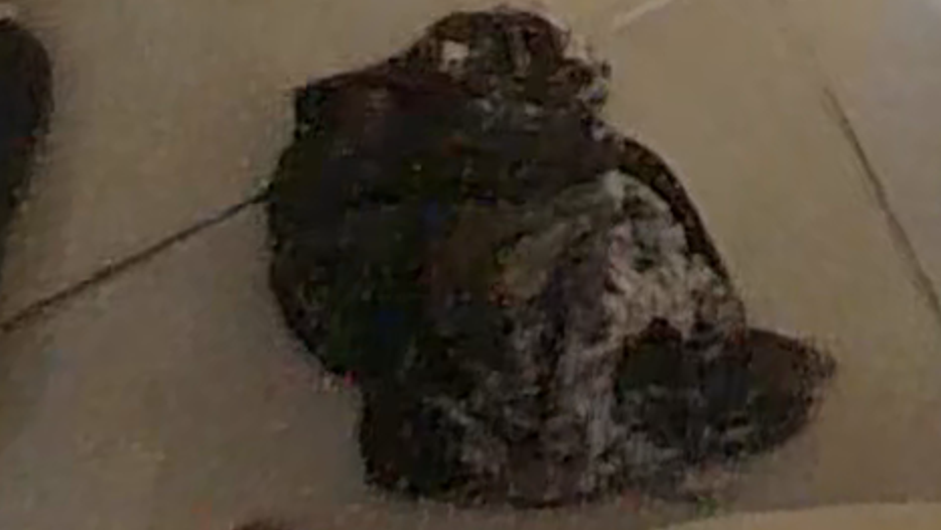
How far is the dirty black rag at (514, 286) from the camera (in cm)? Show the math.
Opposite edges: (436, 20), (688, 496)
Physical size: about 21.9 cm
Size in the image = sqrt((688 - 436)^2 + (496 - 20)^2) = 539 px
Focal length: about 1580 px
Depth = focal length * physical size / size in the image = 1580 * 21.9 / 539 = 64.2 cm
